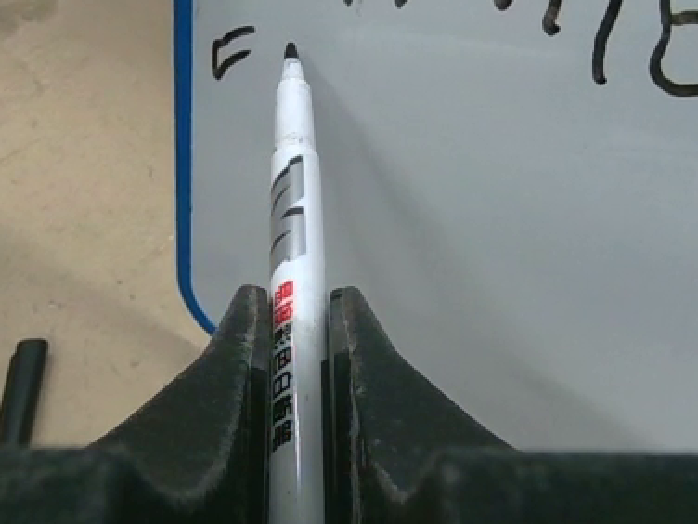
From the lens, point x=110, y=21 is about 38 cm away.
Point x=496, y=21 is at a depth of 15 cm.
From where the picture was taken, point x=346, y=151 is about 19 cm away.
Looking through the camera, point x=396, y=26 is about 17 cm away.
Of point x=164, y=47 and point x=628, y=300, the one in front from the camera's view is point x=628, y=300.
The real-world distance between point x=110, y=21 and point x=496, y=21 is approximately 28 cm.
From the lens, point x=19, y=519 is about 4 cm away.
